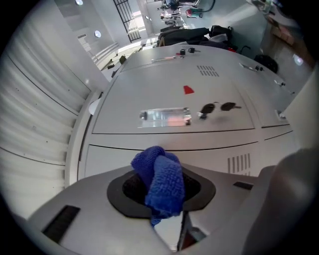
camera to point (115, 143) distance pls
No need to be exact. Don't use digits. fifteen centimetres
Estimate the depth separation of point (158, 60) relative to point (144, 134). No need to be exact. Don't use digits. twelve centimetres
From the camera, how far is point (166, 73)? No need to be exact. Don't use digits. twenty-one centimetres
